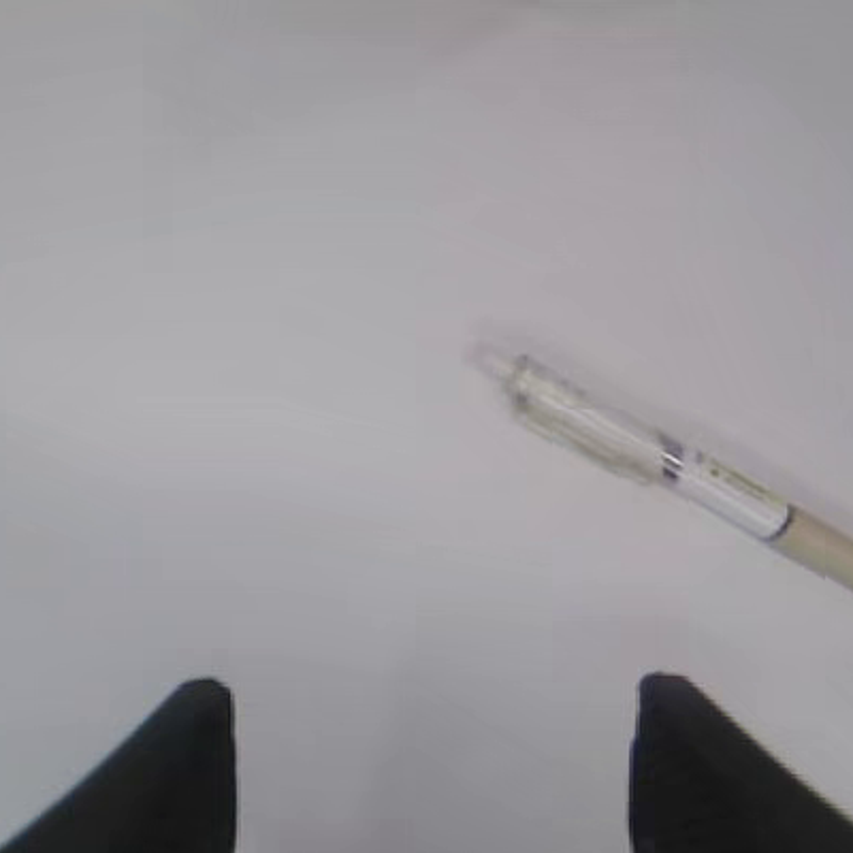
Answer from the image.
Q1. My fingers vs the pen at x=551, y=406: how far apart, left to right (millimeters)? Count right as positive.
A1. 32

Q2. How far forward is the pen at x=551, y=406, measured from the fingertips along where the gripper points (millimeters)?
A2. 162

